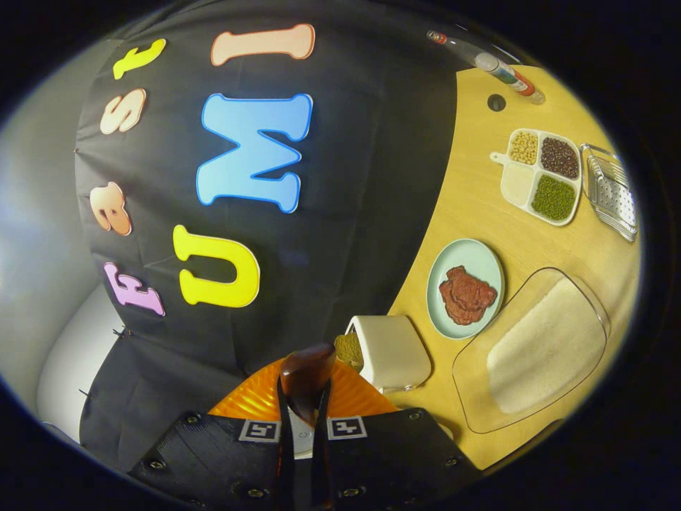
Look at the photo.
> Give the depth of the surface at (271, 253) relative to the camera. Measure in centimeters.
About 63.8cm
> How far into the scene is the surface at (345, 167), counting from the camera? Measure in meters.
About 0.534m
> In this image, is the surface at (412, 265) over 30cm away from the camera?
Yes
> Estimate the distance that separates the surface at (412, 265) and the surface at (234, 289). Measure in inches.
About 22.6in
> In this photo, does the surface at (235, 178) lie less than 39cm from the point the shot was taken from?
No
